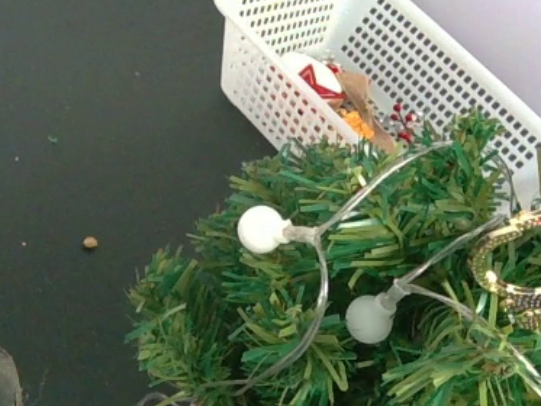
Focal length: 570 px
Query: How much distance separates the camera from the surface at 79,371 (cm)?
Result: It's 35.7 cm away.
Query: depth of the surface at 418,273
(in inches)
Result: It's about 6.8 in away.
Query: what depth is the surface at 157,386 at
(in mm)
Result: 371 mm from the camera.
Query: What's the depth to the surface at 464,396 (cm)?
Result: Somewhere near 15.2 cm.
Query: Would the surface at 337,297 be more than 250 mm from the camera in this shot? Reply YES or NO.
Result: NO.
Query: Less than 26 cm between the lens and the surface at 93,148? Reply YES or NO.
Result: NO.
